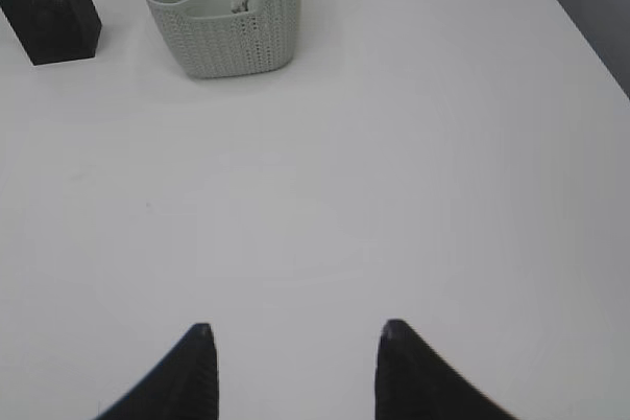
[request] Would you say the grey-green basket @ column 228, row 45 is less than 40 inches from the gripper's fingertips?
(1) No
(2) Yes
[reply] 2
